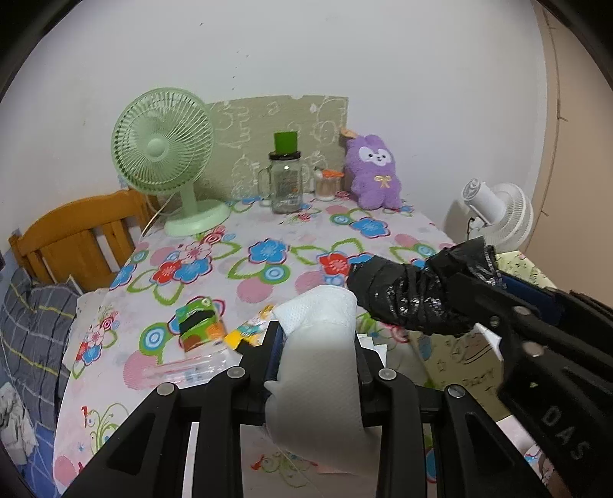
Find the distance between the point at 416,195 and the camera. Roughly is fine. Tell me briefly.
Around 28 in.
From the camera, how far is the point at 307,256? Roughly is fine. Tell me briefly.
Somewhere near 15 in.
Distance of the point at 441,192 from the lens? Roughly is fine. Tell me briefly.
Depth: 28 in.
